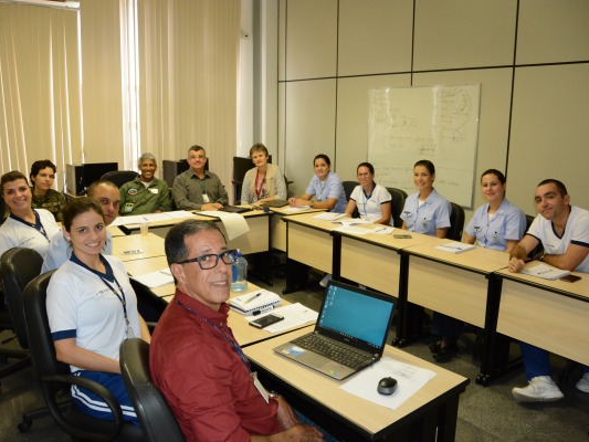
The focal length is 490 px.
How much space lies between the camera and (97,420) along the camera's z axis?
1.83m

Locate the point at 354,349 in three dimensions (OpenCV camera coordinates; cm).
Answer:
(23, 50, 189)

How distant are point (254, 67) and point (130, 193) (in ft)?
10.5

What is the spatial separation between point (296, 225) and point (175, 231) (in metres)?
3.15

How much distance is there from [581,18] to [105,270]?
399cm

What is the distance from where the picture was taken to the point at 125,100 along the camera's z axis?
6.11 metres

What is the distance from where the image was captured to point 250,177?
5568 millimetres

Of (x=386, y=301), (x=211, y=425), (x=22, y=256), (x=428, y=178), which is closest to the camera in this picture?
(x=211, y=425)

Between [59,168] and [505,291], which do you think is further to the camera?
[59,168]

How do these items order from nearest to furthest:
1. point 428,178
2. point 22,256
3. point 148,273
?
point 22,256 < point 148,273 < point 428,178

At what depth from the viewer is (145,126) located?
6.26 m

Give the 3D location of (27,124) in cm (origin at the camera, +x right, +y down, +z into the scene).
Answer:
(-301, -109, 548)

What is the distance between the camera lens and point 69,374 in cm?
194

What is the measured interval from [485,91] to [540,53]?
1.80 feet

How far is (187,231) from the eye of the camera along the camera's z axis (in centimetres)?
150

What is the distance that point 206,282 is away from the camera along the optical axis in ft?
4.84

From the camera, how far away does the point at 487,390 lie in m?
3.04

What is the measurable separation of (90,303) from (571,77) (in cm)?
397

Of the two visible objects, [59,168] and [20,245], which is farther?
[59,168]

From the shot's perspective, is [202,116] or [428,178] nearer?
[428,178]

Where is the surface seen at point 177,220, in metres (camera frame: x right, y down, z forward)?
(-1.06, -0.01, 4.43)

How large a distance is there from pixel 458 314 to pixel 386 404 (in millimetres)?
1859

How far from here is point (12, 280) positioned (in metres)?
2.18
